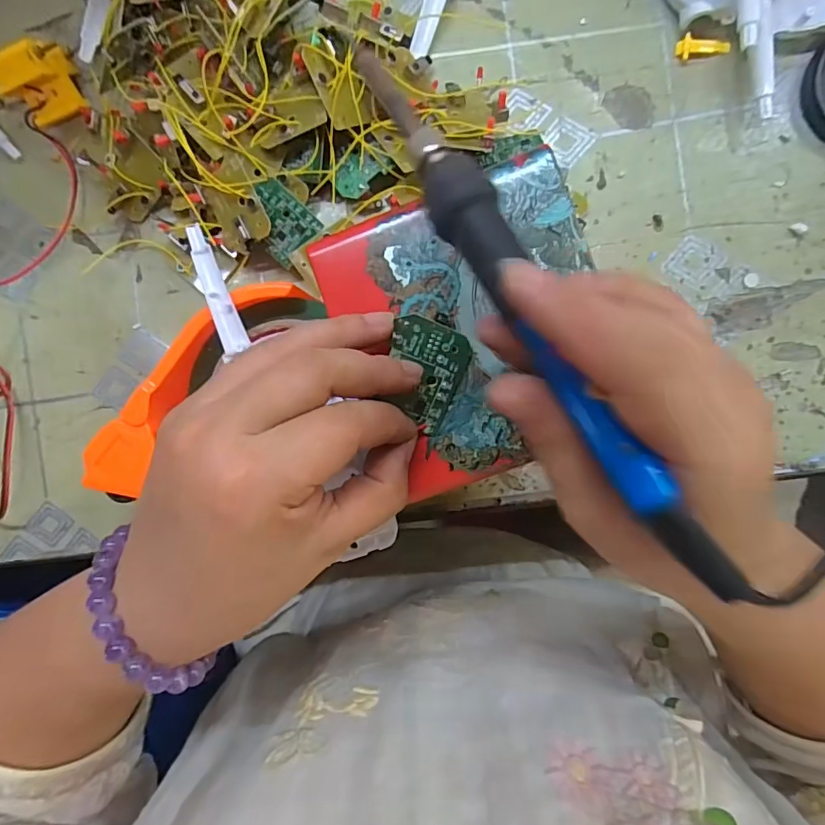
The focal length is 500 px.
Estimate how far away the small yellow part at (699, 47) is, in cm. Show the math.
Endpoints: (674, 53), (730, 42)
Actual size: about 3.1 cm
Size in pixels = sqrt((730 - 674)^2 + (53 - 42)^2) = 57 px
Depth = focal length * actual size / size in pixels = 500 * 3.1 / 57 = 27.2 cm
